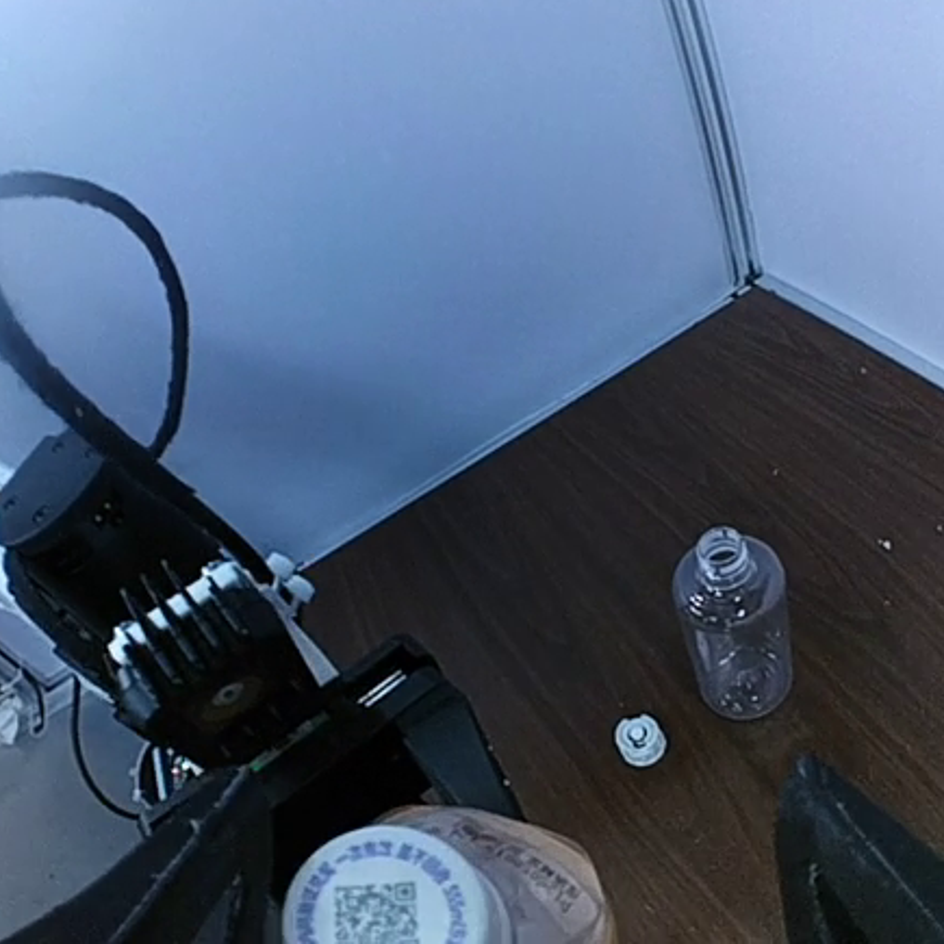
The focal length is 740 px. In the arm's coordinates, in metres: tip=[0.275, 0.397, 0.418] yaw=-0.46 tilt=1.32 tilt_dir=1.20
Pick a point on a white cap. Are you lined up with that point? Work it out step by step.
White cap: pixel (378, 879)
Where the gripper would land, going straight down: (581, 868)
Gap right in the picture ≈ -0.017 m
Gap up in the picture ≈ -0.012 m
Picture right, in the arm's axes = (cos(yaw), sin(yaw)) = (cos(-0.46), sin(-0.46)) = (0.896, -0.444)
Picture up, in the arm's axes = (-sin(yaw), cos(yaw)) = (0.444, 0.896)
Move = gap right × picture right + gap up × picture up = -0.017 × (0.896, -0.444) + (-0.012) × (0.444, 0.896) = (-0.021, -0.003) m
Target = tip + move = (0.275, 0.397) + (-0.021, -0.003) = (0.254, 0.394) m
Length of the move = √((-0.021)² + (-0.003)²) = 0.021 m
Lined up (within 0.02 m)? 0.021 ≥ 0.02, so no
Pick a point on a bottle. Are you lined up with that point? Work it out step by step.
Bottle: pixel (730, 580)
Where the gripper would land, going straight down: (581, 868)
Gap right in the picture ≈ 0.041 m
Gap up in the picture ≈ 0.209 m
Picture right, in the arm's axes = (cos(yaw), sin(yaw)) = (cos(-0.46), sin(-0.46)) = (0.896, -0.444)
Picture up, in the arm's axes = (-sin(yaw), cos(yaw)) = (0.444, 0.896)
Move = gap right × picture right + gap up × picture up = 0.041 × (0.896, -0.444) + 0.209 × (0.444, 0.896) = (0.130, 0.169) m
Target = tip + move = (0.275, 0.397) + (0.130, 0.169) = (0.405, 0.566) m
Length of the move = √(0.130² + 0.169²) = 0.213 m
Lined up (within 0.02 m)? 0.213 ≥ 0.02, so no
